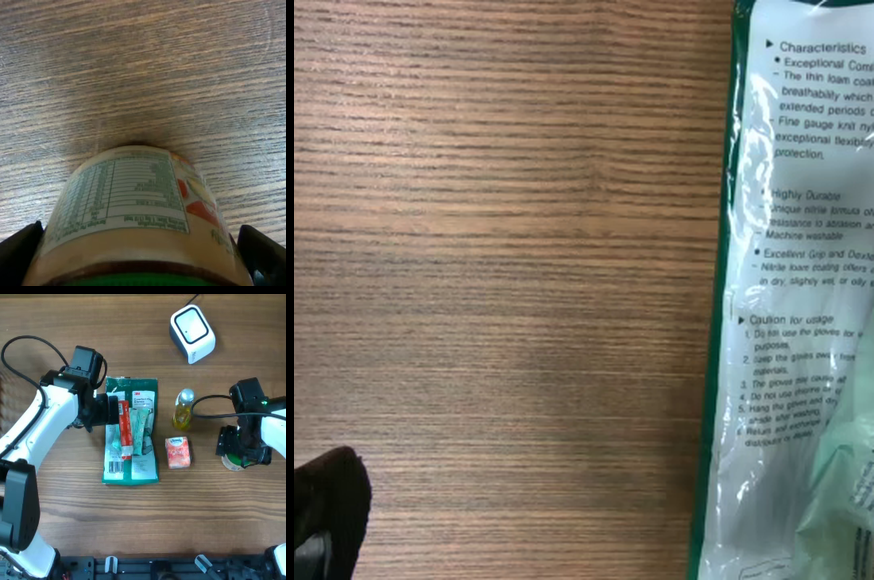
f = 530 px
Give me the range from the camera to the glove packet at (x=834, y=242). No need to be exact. 0.13 metres from the camera.
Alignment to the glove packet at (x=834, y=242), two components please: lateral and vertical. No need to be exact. Move 0.05 metres to the right and 0.02 metres up to align with the glove packet at (x=834, y=242).
